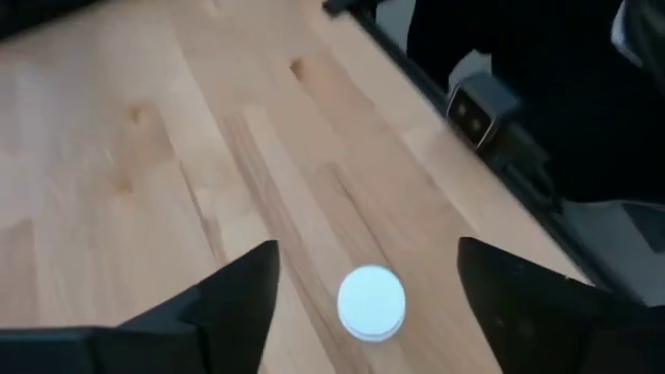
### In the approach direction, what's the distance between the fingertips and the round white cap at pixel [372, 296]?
Approximately 2.0 in

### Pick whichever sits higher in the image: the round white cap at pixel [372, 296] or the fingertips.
The fingertips

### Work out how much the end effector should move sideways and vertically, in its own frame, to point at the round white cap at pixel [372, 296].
Right by 0.4 in / down by 2.2 in

